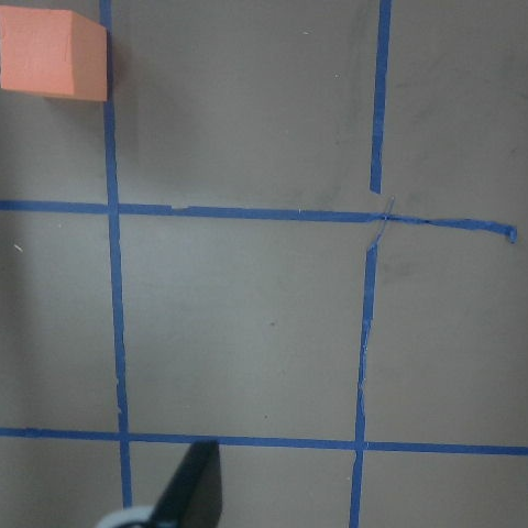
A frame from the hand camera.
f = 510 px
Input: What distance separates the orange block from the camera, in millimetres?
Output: 397 mm
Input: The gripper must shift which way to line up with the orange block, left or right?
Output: left
